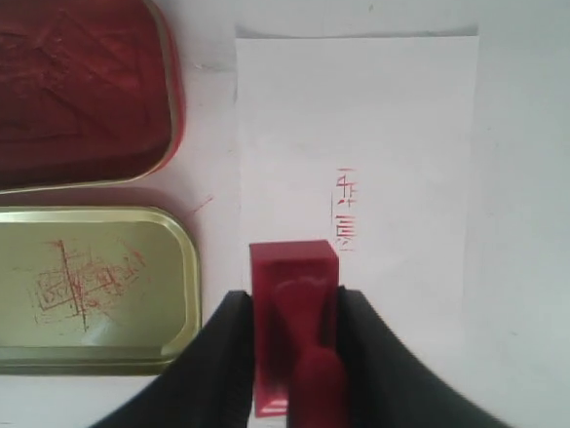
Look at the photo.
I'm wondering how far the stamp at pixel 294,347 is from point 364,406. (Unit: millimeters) My estimate is 26mm.
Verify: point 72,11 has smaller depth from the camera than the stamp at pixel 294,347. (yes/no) No
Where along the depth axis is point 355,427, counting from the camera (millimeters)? Looks like 94mm.
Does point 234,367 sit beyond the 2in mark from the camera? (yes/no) Yes
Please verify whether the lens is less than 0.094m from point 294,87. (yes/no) No
